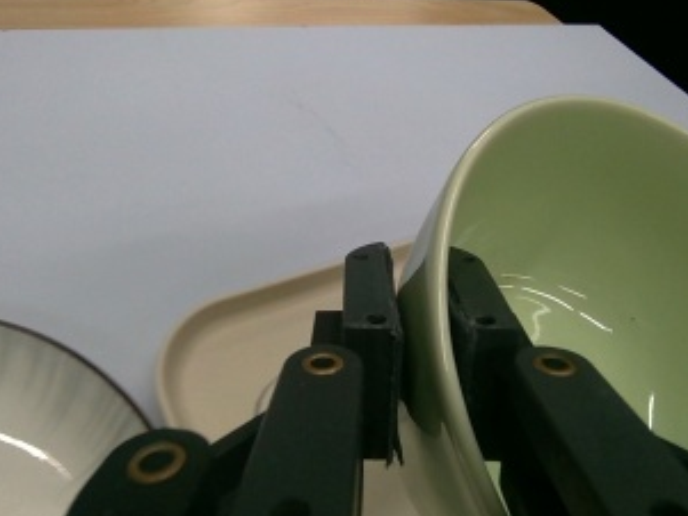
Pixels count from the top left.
Need to know if pixel (654, 375) is further from the camera than pixel (483, 325). Answer yes or no. yes
Tell me the distance between the camera and pixel (462, 423). Reply in plain English. Pixel (462, 423) is at a depth of 66 mm.
Need the farther of pixel (65, 423) and pixel (668, 87) from the camera. Reply in plain English. Seen from the camera, of pixel (65, 423) and pixel (668, 87) the further one is pixel (668, 87).
Say whether pixel (254, 76) is located less than 800 mm from the camera that shot this. Answer yes or no. yes
